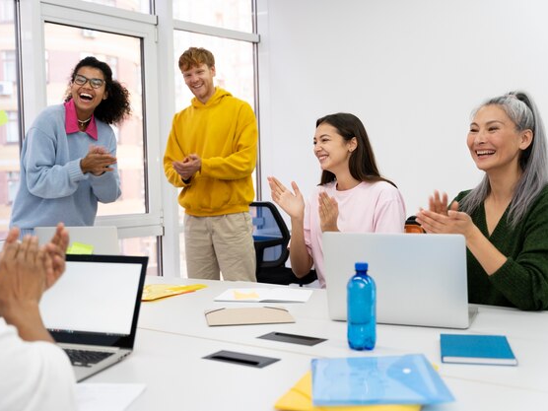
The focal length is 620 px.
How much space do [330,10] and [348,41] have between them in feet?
1.00

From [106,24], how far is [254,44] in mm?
1551

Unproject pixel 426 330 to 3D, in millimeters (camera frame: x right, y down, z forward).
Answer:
(430, 353, 1757)

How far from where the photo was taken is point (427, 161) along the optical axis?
4.44m

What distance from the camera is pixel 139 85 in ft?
14.7

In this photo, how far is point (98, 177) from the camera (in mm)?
2996

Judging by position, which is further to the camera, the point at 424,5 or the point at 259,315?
the point at 424,5

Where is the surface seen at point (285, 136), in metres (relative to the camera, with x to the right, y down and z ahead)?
(0.09, -0.58, 5.20)

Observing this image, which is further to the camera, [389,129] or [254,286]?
[389,129]

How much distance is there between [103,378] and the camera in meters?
1.43

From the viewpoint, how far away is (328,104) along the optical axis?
489 centimetres

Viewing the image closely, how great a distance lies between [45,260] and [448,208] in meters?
1.56

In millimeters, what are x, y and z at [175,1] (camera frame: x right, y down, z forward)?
(-732, -1523, 4630)

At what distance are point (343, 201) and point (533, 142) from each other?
0.87 m

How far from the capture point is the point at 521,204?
2078 millimetres

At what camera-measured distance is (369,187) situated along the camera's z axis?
2.75m

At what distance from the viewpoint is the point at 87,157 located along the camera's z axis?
9.31ft

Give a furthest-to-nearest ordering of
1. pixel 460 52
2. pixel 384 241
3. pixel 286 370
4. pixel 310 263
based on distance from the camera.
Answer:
pixel 460 52
pixel 310 263
pixel 384 241
pixel 286 370

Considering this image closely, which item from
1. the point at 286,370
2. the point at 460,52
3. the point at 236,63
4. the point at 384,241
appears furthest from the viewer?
the point at 236,63

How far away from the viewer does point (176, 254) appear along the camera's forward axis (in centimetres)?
454

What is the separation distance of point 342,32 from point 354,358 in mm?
3814

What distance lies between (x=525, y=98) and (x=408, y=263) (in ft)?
2.93
